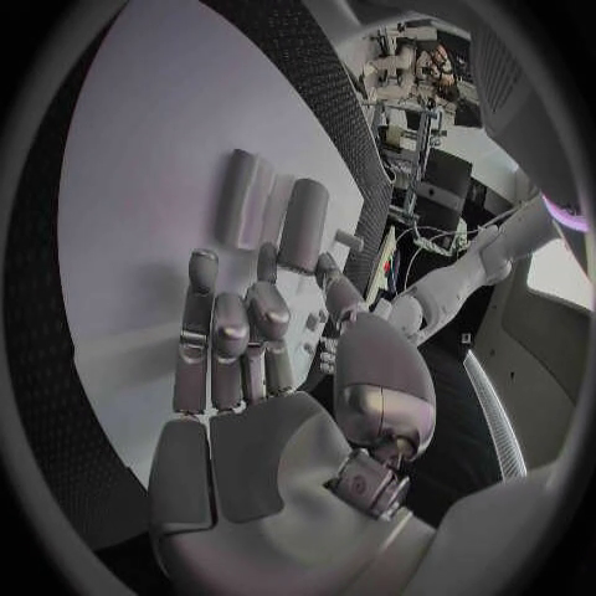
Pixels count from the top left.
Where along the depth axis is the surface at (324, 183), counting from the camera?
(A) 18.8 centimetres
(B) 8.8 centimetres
A
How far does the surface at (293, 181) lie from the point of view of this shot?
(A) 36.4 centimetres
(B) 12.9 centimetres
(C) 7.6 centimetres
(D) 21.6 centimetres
B
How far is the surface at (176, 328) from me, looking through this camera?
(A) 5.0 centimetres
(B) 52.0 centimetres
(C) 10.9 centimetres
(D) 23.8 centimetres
C
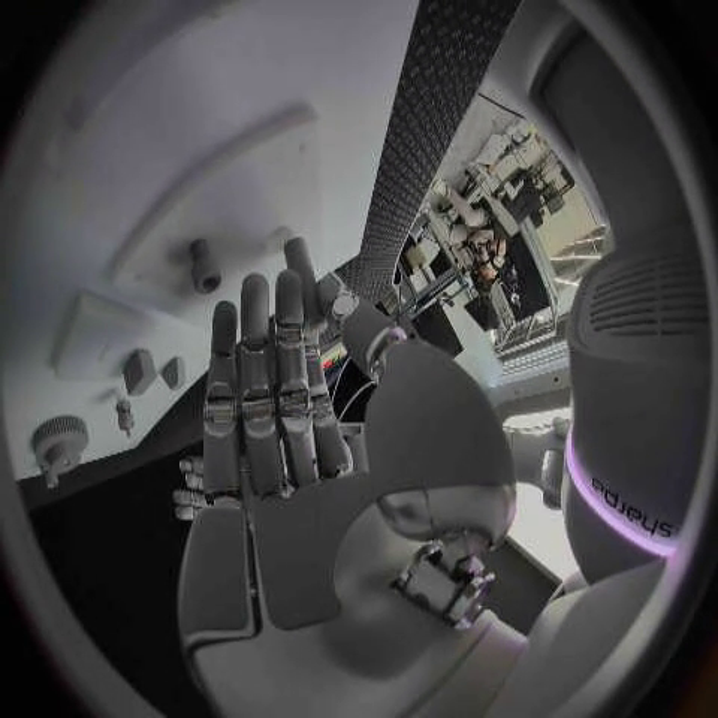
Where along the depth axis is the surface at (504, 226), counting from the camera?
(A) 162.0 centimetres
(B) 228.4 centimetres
A
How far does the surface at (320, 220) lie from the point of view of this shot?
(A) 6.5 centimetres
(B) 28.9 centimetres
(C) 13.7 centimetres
C
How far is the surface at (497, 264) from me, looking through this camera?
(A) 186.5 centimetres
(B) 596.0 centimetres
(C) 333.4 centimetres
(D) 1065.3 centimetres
A
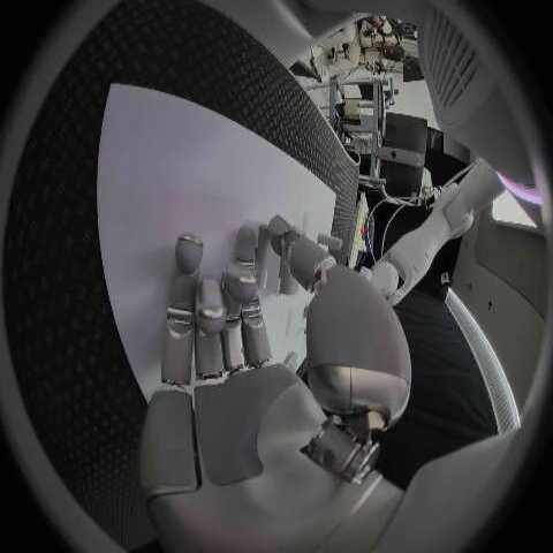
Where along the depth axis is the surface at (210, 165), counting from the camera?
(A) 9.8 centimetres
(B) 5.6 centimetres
A
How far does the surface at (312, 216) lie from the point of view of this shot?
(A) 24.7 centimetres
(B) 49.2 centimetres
A
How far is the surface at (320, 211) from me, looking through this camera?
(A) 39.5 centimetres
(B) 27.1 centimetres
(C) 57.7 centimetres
B
